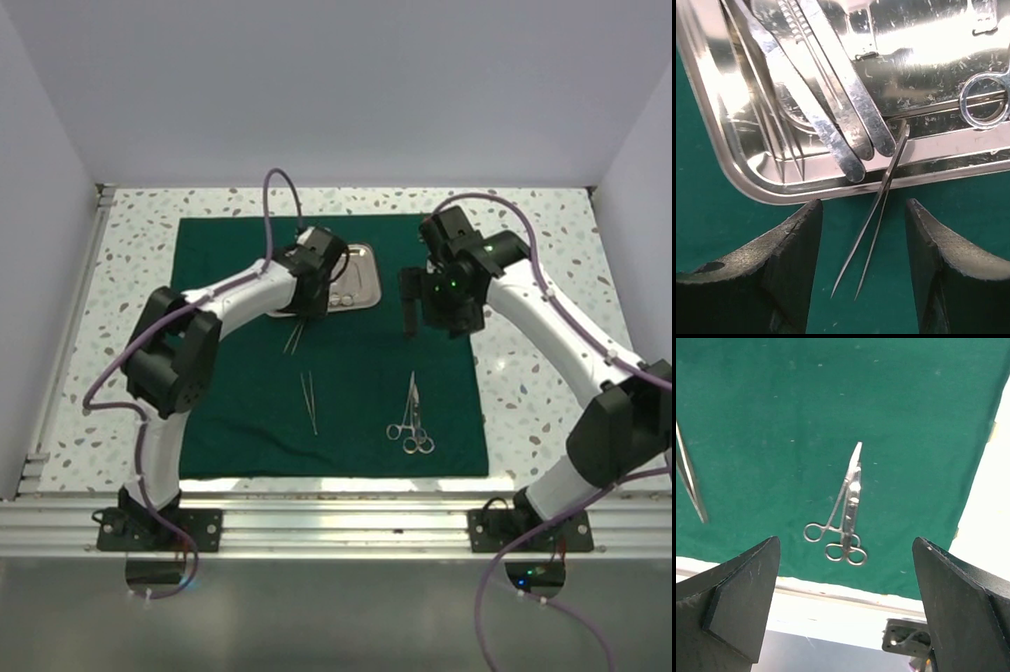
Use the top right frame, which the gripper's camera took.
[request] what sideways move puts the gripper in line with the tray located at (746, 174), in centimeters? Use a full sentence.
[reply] Seen from the wrist camera, the tray located at (746, 174) is offset from the fingertips by 7.0 cm left.
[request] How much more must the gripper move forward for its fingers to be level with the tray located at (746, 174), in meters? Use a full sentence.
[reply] The fingertips would draw even with the tray located at (746, 174) after a forward move of 0.025 m.
